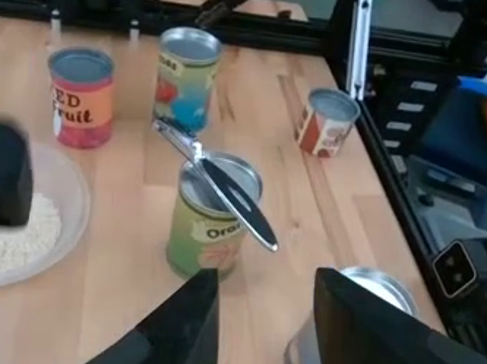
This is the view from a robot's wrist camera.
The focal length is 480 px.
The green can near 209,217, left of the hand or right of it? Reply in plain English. To grasp the green can near 209,217, the jaws have to slide left.
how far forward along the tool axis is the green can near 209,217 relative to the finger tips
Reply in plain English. Looking down the gripper's axis, the fingertips are behind the green can near 209,217 by 9.3in.
